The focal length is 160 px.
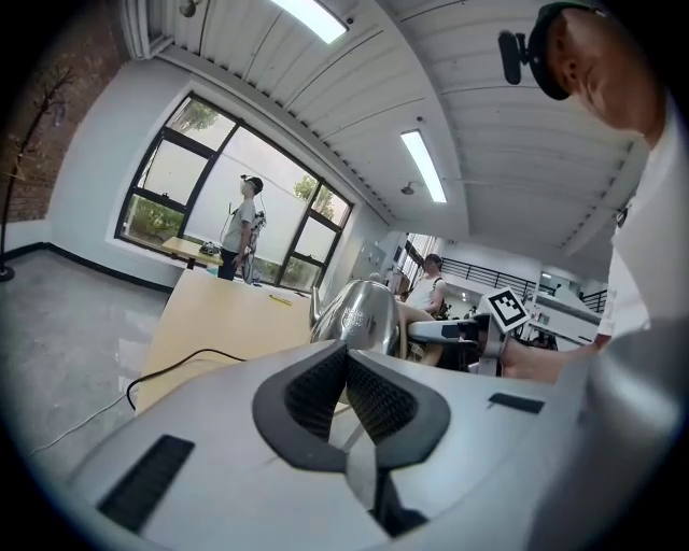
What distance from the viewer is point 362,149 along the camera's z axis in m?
2.057

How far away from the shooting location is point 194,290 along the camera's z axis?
60.5 centimetres

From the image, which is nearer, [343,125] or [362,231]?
[343,125]

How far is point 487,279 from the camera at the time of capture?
4809 millimetres

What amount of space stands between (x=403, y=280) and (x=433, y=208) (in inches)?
81.81

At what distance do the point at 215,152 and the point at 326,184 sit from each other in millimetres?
1917

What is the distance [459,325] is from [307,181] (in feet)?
10.148

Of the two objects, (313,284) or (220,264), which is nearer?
(220,264)

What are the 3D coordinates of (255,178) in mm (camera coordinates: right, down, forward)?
(-976, -1044, 1515)

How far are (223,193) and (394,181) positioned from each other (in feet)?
8.839

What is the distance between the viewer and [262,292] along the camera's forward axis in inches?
40.95

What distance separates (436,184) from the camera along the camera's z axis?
1.670m

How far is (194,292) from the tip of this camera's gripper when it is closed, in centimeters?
84.7

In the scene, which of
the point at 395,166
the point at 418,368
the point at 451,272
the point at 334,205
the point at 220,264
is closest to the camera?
the point at 418,368

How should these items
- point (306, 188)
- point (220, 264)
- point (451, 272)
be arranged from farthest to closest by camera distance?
1. point (451, 272)
2. point (306, 188)
3. point (220, 264)

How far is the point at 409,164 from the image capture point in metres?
1.976

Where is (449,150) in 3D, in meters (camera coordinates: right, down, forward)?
(1.094, -1.281, 1.281)

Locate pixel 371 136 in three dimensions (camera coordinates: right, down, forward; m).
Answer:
(0.360, -1.790, 1.745)

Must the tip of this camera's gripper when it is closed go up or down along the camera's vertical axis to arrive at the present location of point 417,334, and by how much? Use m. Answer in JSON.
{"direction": "down", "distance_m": 0.039}

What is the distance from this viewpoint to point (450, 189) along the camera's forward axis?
78.95 inches

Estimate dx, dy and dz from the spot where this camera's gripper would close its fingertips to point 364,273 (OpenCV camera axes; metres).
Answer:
(0.389, -0.029, 3.096)

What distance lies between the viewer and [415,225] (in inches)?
140.29

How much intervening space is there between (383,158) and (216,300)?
8.585 feet

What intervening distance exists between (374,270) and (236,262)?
2.590m

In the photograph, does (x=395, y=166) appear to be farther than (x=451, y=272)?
No

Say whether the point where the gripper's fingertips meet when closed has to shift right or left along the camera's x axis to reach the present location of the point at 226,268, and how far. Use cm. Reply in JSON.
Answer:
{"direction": "left", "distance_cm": 123.3}

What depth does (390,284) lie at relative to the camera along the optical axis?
4067 millimetres
